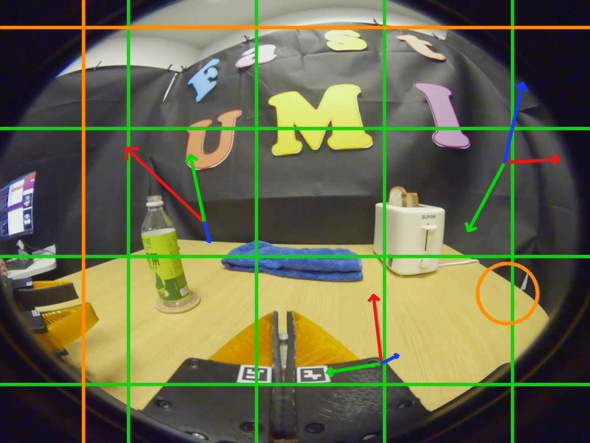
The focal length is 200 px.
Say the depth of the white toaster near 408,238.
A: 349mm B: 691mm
A
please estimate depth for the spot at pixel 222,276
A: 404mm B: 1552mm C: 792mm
A
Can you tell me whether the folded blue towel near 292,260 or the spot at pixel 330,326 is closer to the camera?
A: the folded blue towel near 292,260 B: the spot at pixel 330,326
B
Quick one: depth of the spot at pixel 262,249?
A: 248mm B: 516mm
B
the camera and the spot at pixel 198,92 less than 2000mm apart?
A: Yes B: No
A
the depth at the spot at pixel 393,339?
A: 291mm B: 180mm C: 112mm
B
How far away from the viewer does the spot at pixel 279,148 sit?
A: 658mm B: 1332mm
A
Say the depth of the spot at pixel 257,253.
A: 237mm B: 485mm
B
